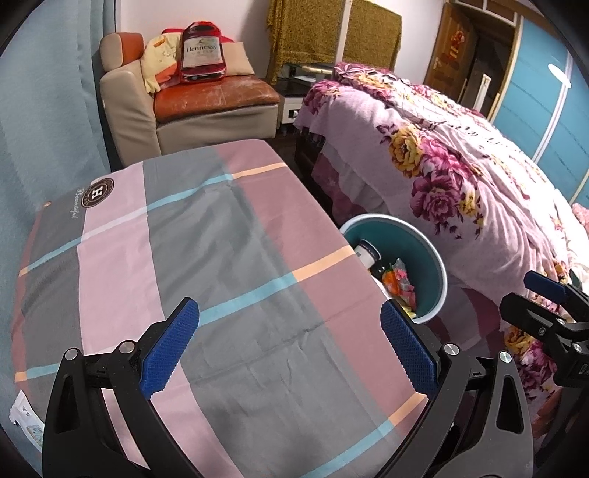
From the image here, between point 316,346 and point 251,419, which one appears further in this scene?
point 316,346

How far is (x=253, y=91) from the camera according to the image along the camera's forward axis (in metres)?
0.978

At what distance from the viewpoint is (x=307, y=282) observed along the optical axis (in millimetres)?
262

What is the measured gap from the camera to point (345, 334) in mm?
226

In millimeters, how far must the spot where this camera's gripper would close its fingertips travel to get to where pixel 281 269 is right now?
138

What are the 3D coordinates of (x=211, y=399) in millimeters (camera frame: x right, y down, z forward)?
(-73, 154, 168)

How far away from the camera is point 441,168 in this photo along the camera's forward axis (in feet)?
1.267

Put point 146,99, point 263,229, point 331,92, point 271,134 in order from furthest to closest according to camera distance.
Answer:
1. point 271,134
2. point 146,99
3. point 331,92
4. point 263,229

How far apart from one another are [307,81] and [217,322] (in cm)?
174.6

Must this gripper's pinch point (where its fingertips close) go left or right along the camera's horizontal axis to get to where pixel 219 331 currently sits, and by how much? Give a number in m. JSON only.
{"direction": "left", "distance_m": 0.071}

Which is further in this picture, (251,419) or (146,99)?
(146,99)

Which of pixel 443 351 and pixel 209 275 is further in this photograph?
pixel 209 275

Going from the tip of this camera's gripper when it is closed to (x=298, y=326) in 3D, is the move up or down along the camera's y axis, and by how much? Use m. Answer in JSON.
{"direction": "down", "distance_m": 0.057}

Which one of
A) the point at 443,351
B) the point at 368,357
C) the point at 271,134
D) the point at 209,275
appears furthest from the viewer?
the point at 271,134

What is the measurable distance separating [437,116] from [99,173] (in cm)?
128.4

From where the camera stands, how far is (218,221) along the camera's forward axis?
0.993ft

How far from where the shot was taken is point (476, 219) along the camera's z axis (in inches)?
12.89

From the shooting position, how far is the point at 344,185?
2.204ft

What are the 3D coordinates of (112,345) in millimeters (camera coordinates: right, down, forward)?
(-200, 121, 178)

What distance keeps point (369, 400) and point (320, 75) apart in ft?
5.394

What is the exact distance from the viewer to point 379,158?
1.700 feet

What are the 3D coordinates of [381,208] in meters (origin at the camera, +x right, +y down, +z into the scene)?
(0.253, -0.084, 0.571)

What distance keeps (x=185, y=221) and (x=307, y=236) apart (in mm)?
173

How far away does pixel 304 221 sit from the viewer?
321mm

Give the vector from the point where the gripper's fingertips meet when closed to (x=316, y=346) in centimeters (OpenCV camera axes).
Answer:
(3.0, 7.7, 8.5)

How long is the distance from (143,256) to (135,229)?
2.11 inches

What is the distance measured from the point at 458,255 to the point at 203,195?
492 millimetres
